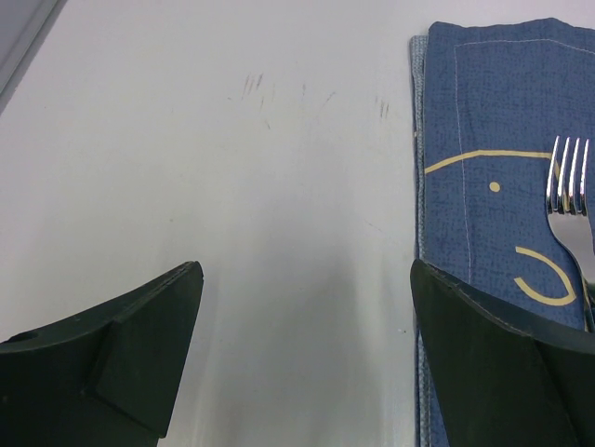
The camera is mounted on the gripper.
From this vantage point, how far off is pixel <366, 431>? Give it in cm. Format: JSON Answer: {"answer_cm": 16.6}
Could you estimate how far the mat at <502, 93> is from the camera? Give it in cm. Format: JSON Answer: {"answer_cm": 25.0}
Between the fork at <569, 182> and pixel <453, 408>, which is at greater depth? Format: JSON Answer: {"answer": "fork at <569, 182>"}
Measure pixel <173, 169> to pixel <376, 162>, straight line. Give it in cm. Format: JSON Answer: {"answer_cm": 12.7}
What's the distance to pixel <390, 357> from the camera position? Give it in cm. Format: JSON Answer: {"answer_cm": 17.9}
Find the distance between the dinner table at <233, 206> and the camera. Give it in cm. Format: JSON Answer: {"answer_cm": 21.6}
